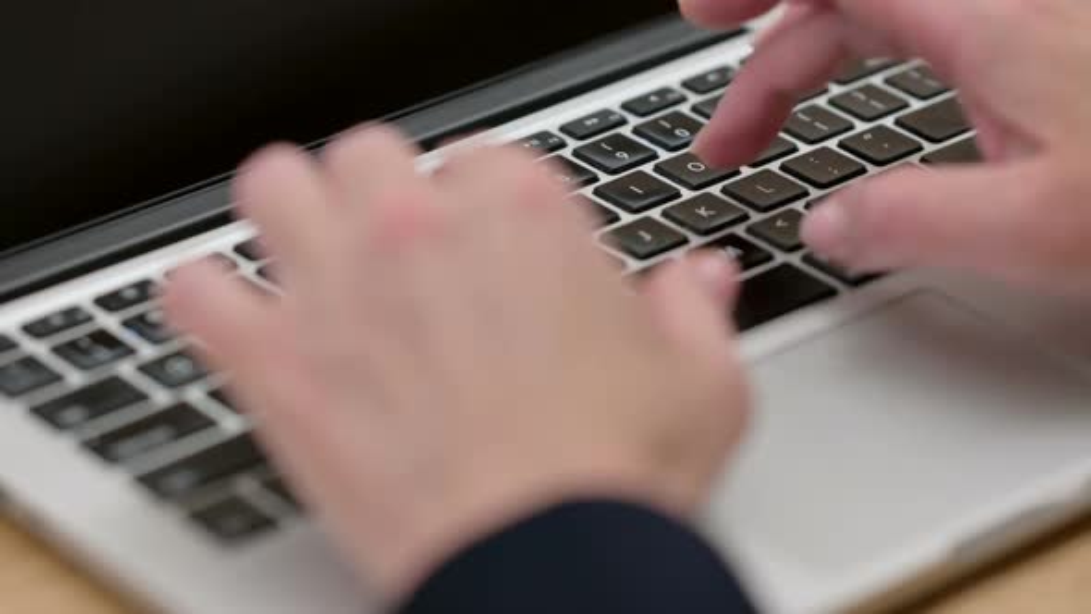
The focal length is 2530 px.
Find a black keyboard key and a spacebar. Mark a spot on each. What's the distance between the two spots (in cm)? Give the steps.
Black keyboard key: pixel (148, 433), depth ≈ 58.9 cm
Spacebar: pixel (777, 294), depth ≈ 64.3 cm
Difference in the image plane ≈ 15.5 cm
Depth difference = 64.3 - 58.9 = 5.4 cm
Straight-line distance = √(difference in the image plane² + depth difference²) = √(15.5² + 5.4²) = 16.4 cm
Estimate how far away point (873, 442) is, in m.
0.580
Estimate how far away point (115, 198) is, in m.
0.692
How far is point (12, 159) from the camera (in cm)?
66.8
